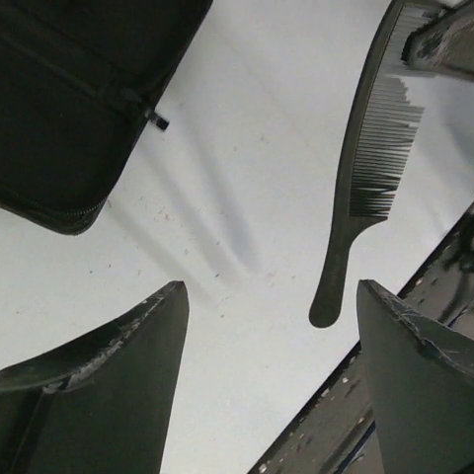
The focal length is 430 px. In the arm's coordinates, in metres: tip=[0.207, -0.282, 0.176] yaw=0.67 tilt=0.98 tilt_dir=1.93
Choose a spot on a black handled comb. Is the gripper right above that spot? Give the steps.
Black handled comb: at (384, 118)
Going straight down, the gripper lands at: (174, 273)
Gap right in the image ~ 0.073 m
Gap up in the image ~ 0.080 m
Image right, in the arm's axes = (cos(yaw), sin(yaw)) = (cos(0.67), sin(0.67)) = (0.784, 0.621)
Image up, in the arm's axes = (-sin(yaw), cos(yaw)) = (-0.621, 0.784)
Move = gap right * image right + gap up * image up = 0.073 * (0.784, 0.621) + 0.080 * (-0.621, 0.784) = (0.008, 0.108) m
New position = tip + move = (0.207, -0.282) + (0.008, 0.108) = (0.215, -0.174) m
Length of the move = sqrt(0.008**2 + 0.108**2) = 0.108 m
Lined up (within 0.02 m)? 0.108 >= 0.02, so no
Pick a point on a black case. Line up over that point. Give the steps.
Black case: at (9, 88)
Going straight down, the gripper lands at: (174, 273)
Gap right in the image ~ -0.103 m
Gap up in the image ~ 0.112 m
Image right, in the arm's axes = (cos(yaw), sin(yaw)) = (cos(0.67), sin(0.67)) = (0.784, 0.621)
Image up, in the arm's axes = (-sin(yaw), cos(yaw)) = (-0.621, 0.784)
Move = gap right * image right + gap up * image up = -0.103 * (0.784, 0.621) + 0.112 * (-0.621, 0.784) = (-0.150, 0.024) m
New position = tip + move = (0.207, -0.282) + (-0.150, 0.024) = (0.057, -0.258) m
Length of the move = sqrt((-0.150)**2 + 0.024**2) = 0.152 m
Lined up before the move (within 0.02 m)? 0.152 >= 0.02, so no
